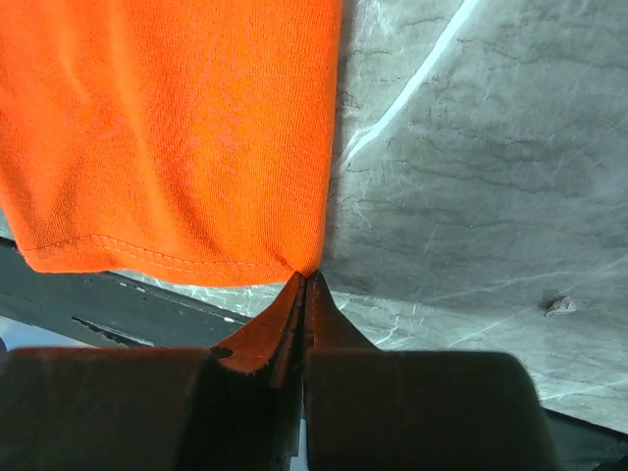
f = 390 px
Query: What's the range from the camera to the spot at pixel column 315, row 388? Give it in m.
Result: 0.032 m.
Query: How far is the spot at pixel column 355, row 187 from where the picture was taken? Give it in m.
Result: 0.110 m.
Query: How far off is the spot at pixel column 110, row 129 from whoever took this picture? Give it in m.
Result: 0.107 m.
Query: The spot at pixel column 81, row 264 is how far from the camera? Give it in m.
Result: 0.143 m.
